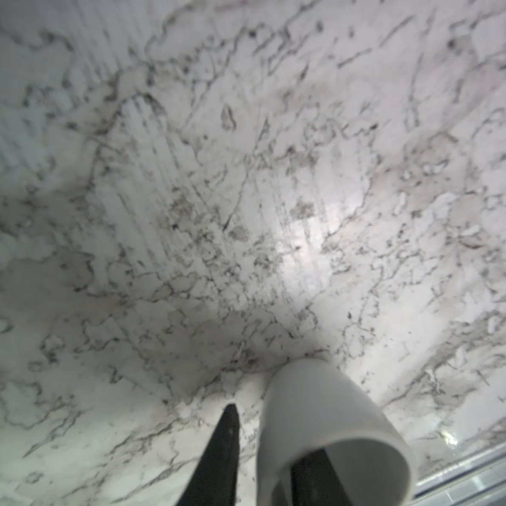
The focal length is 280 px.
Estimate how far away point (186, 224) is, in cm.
7.9
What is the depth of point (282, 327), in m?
0.10
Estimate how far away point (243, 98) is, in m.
0.07
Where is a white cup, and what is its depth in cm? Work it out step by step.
Pixel: (319, 412)
Opposite edges: (259, 432), (397, 432)
Size in the image = 397 - 259 = 138 px
Physical size: about 3.7 cm
Distance from the camera = focal length * physical size / size in the image = 280 * 3.7 / 138 = 7.5 cm
